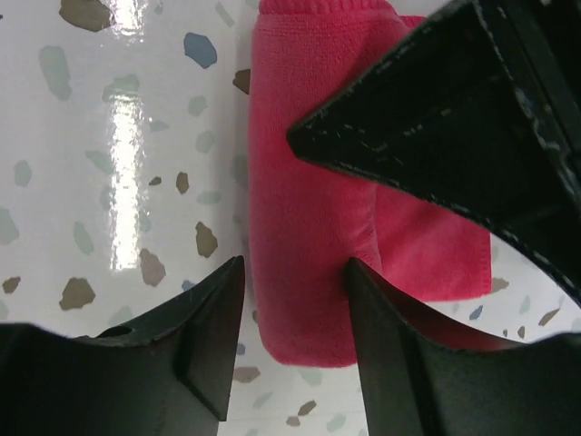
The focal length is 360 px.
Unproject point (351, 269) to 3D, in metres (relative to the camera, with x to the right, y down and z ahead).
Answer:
(0.021, 0.018, 0.139)

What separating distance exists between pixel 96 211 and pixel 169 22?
9.1cm

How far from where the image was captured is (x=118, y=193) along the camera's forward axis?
0.167 m

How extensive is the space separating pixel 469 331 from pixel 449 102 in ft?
0.215

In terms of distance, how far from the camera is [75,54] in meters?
0.148

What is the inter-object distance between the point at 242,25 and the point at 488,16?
0.108 metres

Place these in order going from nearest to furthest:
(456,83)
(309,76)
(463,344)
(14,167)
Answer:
1. (463,344)
2. (456,83)
3. (309,76)
4. (14,167)

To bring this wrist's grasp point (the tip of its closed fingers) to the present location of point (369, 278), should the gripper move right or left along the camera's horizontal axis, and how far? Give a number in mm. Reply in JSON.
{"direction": "right", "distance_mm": 25}

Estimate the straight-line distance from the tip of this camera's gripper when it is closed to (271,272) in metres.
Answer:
0.011

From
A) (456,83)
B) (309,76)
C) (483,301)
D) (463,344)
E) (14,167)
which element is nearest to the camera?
(463,344)

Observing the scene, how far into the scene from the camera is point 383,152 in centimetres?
12.2

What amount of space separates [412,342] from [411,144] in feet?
0.229

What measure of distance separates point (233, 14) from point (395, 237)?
134mm

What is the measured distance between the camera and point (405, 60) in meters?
0.107

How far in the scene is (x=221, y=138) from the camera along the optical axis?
0.170 m

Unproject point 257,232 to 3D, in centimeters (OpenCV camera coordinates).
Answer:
(-1.7, 0.4, 15.5)

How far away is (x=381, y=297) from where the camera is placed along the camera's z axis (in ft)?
0.326

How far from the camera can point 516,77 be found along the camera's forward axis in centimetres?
8.5

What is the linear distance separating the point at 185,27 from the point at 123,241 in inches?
4.04

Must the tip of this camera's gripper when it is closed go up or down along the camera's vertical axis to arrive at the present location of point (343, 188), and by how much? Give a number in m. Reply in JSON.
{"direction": "up", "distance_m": 0.032}

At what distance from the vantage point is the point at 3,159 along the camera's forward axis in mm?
153

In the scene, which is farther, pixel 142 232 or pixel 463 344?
pixel 142 232

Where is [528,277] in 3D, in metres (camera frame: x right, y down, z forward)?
(0.155, 0.036, 0.237)

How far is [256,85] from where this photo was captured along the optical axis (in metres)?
0.143

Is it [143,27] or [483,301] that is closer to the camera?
[143,27]

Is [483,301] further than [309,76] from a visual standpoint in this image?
Yes

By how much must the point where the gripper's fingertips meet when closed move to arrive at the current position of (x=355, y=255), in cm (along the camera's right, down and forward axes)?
(2.6, -0.4, 0.1)
